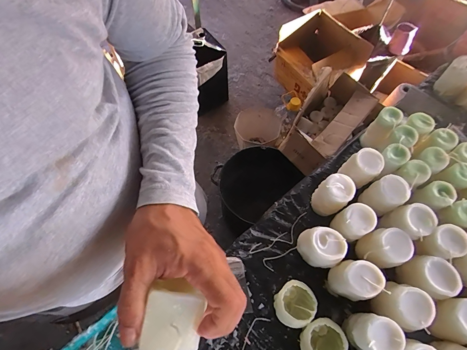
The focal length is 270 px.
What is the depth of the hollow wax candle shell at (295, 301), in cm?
51.4
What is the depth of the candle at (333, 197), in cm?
57.9
